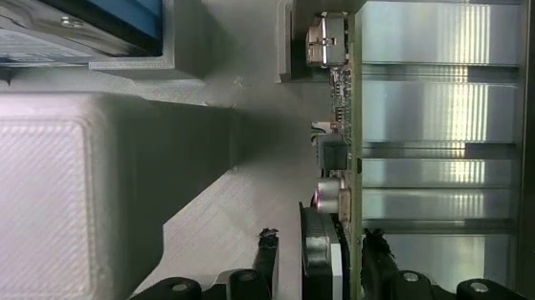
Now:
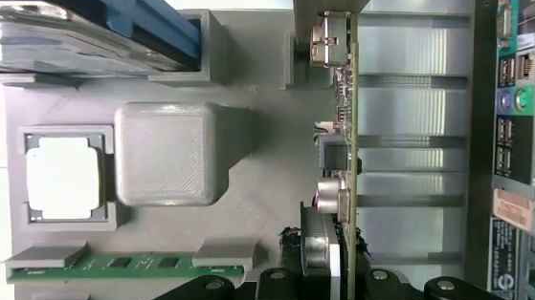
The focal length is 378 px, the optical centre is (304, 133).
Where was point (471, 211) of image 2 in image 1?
[523, 240]
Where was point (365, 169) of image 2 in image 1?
[383, 186]
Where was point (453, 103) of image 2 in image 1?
[498, 101]
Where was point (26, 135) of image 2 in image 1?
out of view
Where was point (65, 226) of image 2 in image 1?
out of view
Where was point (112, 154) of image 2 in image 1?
hidden
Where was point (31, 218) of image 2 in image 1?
out of view
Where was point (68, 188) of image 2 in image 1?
out of view
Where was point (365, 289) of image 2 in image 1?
on the gripper
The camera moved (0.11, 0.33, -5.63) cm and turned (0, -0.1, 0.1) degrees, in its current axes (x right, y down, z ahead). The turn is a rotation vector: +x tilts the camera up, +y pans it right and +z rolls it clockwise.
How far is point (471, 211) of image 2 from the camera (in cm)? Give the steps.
In image 1: (523, 240)
Lens distortion: small
Corrected for the turn = (523, 240) rotated by (0, 0.1, -0.1) degrees = (524, 240)
Disparity in x = 524 − 471 = 53 px
Pixels from centre = 524 − 304 = 220 px
Depth = (focal length × move right − pixels from centre × move ahead) ÷ disparity = (378 × 0.11 − 220 × (-5.63)) ÷ 53 = (41.58 − (-1238.6)) ÷ 53 = 1280.18 ÷ 53 = 24.2 cm
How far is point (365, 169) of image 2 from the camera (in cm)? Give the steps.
In image 1: (383, 186)
Lens distortion: small
Corrected for the turn = (383, 186) rotated by (0, 0.1, -0.1) degrees = (384, 186)
Disparity in x = 384 − 365 = 19 px
Pixels from centre = 384 − 304 = 80 px
Depth = (focal length × move right − pixels from centre × move ahead) ÷ disparity = (378 × 0.11 − 80 × (-5.63)) ÷ 19 = (41.58 − (-450.4)) ÷ 19 = 491.98 ÷ 19 = 25.9 cm
